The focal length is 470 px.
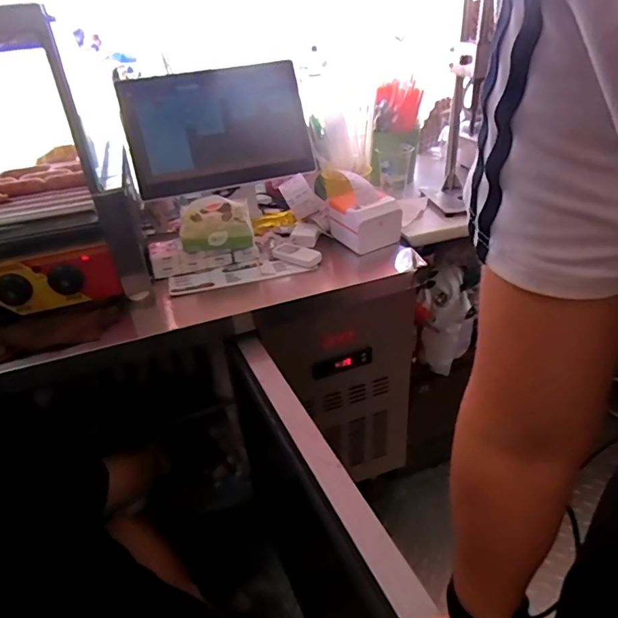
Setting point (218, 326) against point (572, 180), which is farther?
point (218, 326)

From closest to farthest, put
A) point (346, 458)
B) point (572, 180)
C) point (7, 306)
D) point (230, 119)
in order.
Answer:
point (572, 180) < point (7, 306) < point (230, 119) < point (346, 458)

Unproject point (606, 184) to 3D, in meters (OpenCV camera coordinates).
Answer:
(0.121, -0.051, 0.194)

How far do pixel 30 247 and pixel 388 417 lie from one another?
0.837m

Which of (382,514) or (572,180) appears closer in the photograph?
(572,180)

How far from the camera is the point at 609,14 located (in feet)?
0.507

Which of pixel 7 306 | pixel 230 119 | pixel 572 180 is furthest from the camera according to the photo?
pixel 230 119

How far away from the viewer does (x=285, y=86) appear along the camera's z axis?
1054 millimetres

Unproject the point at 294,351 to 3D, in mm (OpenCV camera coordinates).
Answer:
(-28, 85, 940)

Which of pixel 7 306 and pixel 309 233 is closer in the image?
pixel 7 306

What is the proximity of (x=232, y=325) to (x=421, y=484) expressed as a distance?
878mm

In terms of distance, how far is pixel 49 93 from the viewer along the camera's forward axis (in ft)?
3.000

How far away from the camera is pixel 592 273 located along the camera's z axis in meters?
0.219

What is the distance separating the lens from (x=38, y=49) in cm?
69.9

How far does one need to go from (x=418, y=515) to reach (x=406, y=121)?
106.6 centimetres

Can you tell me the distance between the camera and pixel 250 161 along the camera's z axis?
1018mm

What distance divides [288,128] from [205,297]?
17.43 inches

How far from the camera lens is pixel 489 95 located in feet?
0.701

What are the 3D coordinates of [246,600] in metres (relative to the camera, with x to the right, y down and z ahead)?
(-0.149, 0.695, 1.133)

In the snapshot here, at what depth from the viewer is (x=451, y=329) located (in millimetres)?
1106

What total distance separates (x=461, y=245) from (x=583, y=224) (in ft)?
3.535

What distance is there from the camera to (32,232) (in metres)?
0.803

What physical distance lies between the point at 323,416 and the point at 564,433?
818 mm
